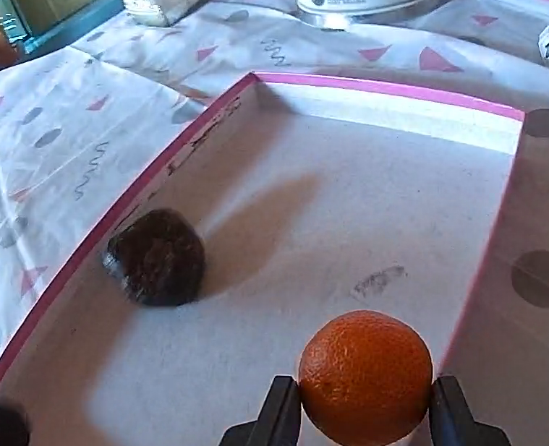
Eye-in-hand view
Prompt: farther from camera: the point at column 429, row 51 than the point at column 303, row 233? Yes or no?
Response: Yes

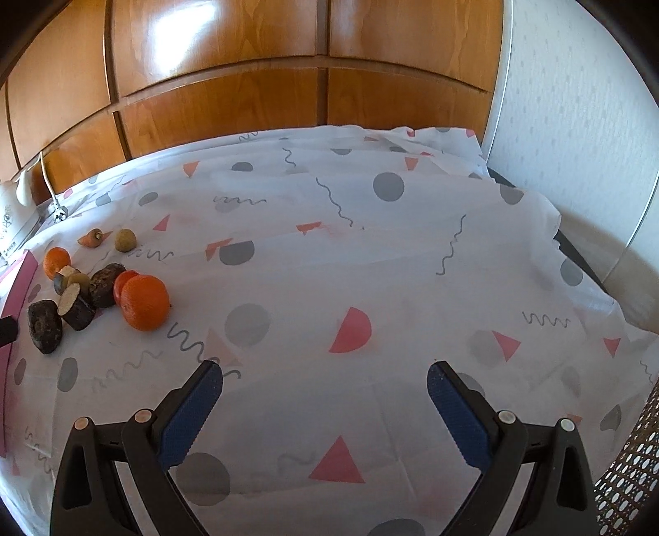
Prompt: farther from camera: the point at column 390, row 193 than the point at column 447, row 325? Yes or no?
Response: Yes

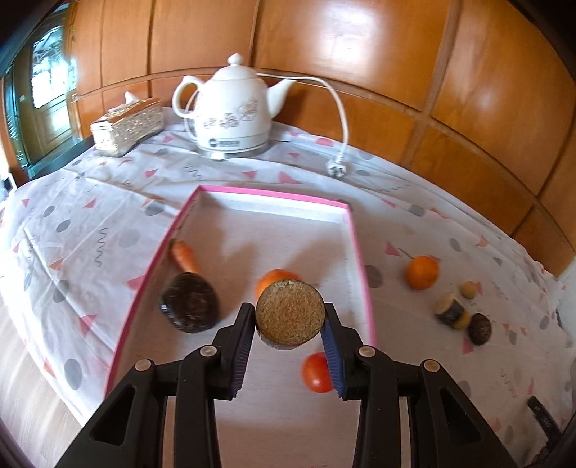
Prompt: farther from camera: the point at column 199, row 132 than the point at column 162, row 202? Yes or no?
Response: Yes

